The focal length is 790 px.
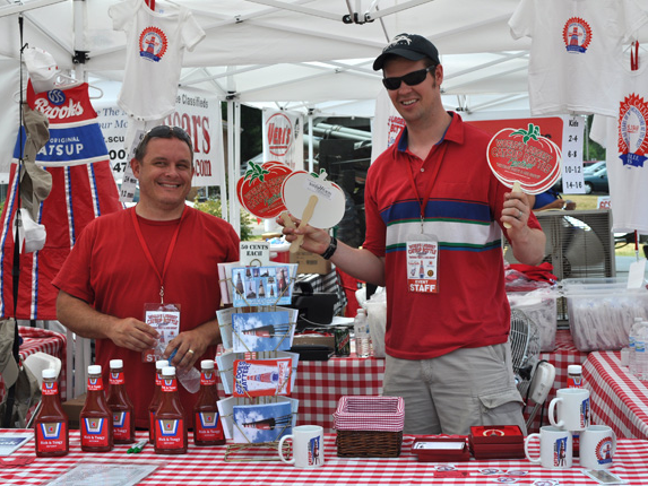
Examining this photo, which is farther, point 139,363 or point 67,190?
point 67,190

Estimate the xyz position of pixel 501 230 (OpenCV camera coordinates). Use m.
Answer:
(0.56, -0.04, 2.49)

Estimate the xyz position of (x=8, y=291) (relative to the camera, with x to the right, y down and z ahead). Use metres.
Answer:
(-1.67, 0.25, 4.12)

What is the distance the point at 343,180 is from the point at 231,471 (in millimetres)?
4387

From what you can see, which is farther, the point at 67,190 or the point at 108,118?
the point at 108,118

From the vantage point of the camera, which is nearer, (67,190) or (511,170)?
(511,170)

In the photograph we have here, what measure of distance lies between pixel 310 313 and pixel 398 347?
180cm

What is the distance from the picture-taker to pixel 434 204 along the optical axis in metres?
2.44

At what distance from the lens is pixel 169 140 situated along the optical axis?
2.52 metres

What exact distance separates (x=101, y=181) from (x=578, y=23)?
268 centimetres

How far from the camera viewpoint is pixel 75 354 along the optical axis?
4533 mm

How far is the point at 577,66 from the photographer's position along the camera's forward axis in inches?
155

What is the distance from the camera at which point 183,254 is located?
2496 millimetres

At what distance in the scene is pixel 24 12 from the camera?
4.58 metres

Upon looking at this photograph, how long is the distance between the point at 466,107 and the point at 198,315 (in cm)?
949

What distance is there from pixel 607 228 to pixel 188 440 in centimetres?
325

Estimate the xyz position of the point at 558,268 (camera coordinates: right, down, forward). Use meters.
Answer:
(1.39, 0.15, 4.69)

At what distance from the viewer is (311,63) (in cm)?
832

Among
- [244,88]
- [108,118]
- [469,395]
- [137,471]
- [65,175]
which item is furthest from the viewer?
[244,88]

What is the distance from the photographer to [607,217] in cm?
463

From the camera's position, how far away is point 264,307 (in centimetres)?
205

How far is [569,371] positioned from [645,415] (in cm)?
63

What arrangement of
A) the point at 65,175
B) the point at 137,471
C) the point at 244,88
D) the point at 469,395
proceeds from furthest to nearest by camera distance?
the point at 244,88, the point at 65,175, the point at 469,395, the point at 137,471
